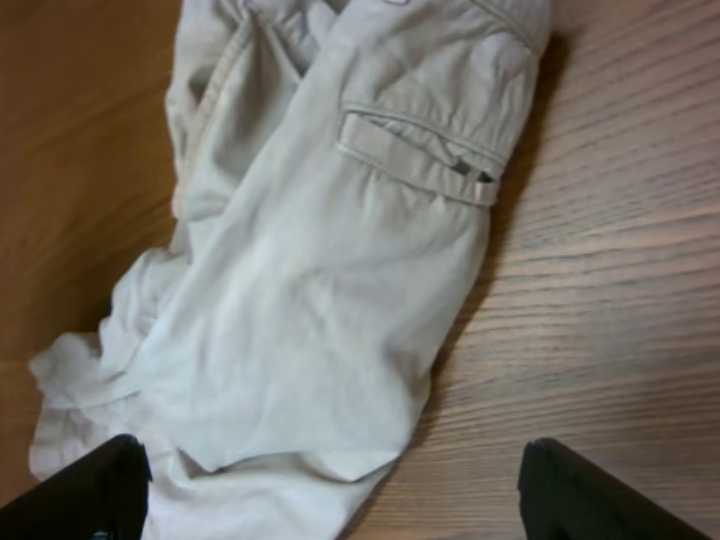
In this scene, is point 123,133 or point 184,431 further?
point 123,133

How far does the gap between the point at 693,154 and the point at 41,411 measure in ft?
1.843

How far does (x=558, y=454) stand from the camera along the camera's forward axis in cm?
8.4

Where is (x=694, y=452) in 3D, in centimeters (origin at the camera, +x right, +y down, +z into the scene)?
(17.1, 9.3, 27.8)

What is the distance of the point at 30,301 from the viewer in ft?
1.696

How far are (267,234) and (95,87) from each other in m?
0.374

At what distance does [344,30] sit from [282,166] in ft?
0.202

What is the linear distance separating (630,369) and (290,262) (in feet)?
0.639

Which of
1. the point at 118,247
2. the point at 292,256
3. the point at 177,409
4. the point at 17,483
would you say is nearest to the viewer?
the point at 292,256

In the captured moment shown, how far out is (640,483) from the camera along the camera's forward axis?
28.8 centimetres

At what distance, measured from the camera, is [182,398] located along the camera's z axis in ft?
0.879

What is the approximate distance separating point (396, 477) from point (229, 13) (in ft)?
0.970

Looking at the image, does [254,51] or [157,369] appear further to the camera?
[254,51]

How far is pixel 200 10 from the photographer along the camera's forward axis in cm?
28.5

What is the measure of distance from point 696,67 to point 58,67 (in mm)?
544

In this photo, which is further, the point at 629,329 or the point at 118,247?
the point at 118,247

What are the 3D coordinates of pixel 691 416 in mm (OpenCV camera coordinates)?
(170, 75, 280)

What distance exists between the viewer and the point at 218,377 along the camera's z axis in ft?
0.846

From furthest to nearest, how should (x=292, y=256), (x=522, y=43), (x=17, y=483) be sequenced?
(x=17, y=483) → (x=522, y=43) → (x=292, y=256)

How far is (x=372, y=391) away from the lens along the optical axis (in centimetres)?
27.6

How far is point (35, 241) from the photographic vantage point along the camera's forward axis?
51.8 cm

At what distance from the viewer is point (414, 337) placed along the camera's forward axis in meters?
0.281

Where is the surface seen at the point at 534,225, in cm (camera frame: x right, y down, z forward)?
(10.2, -2.6, 31.8)
